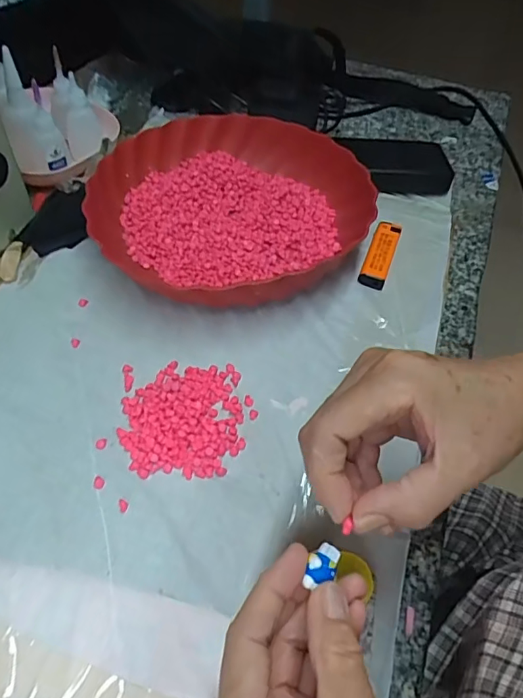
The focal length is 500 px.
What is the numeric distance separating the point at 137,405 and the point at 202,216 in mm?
210

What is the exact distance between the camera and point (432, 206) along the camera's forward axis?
21.09 inches

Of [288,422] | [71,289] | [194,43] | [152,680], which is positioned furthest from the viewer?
[194,43]

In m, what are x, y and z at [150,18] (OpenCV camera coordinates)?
(-0.127, -0.376, 0.573)

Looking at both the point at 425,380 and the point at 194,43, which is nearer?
the point at 425,380

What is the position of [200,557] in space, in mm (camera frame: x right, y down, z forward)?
(-36, 123, 298)

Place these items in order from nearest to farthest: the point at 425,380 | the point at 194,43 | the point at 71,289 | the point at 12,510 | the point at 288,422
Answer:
the point at 425,380 → the point at 12,510 → the point at 288,422 → the point at 71,289 → the point at 194,43

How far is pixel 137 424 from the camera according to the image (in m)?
0.346

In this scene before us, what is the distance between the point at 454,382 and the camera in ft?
0.733

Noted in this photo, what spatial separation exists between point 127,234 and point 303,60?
1.151 ft

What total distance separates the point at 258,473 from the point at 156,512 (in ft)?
0.229

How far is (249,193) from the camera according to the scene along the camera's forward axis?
1.641 ft

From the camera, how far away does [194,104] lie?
63.9 cm

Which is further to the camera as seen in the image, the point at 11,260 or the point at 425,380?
the point at 11,260

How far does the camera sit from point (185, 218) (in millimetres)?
472

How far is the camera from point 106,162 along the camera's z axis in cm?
46.3

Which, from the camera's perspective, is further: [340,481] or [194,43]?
[194,43]

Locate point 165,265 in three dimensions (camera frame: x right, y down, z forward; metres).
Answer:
(-0.084, -0.073, 0.441)

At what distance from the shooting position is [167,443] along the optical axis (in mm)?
338

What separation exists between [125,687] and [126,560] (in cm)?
6.2

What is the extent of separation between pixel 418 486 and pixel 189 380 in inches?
7.87

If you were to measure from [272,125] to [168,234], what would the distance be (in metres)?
0.169

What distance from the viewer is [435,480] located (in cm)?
21.5
